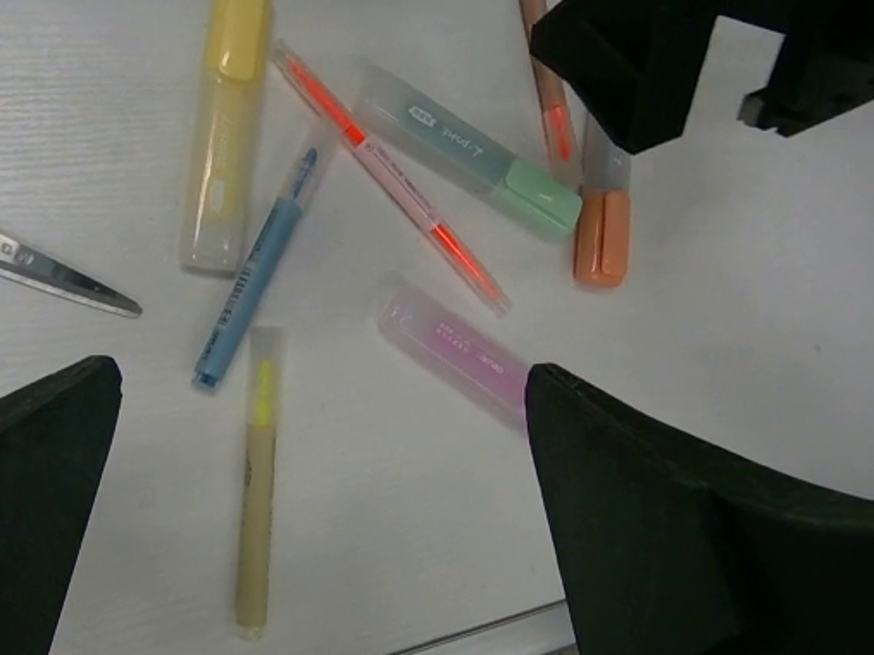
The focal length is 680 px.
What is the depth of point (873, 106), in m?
0.407
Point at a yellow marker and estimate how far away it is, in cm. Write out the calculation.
Position in the image: (264, 405)
Edge pixels: (250, 638), (267, 328)
Size in pixels = sqrt((267 - 250)^2 + (638 - 328)^2) = 310 px
Real size ≈ 12.0 cm
Distance = focal length * real size / size in pixels = 680 * 12.0 / 310 = 26.3 cm
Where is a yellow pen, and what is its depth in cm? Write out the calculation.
Position in the image: (218, 200)
Edge pixels: (197, 120), (255, 127)
Size in pixels = sqrt((255 - 197)^2 + (127 - 120)^2) = 58 px
Real size ≈ 2.2 cm
Distance = focal length * real size / size in pixels = 680 * 2.2 / 58 = 25.8 cm
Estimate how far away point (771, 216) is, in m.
0.371
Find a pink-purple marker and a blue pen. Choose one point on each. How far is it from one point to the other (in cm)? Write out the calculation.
Pink-purple marker: at (421, 328), depth ≈ 28.2 cm
Blue pen: at (321, 147), depth ≈ 28.2 cm
Offset across the image ≈ 8.6 cm
Depth offset = 28.2 - 28.2 = 0.0 cm
Straight-line distance = sqrt(offset across the image^2 + depth offset^2) = sqrt(8.6^2 + 0.0^2) = 8.6 cm
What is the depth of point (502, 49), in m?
0.317
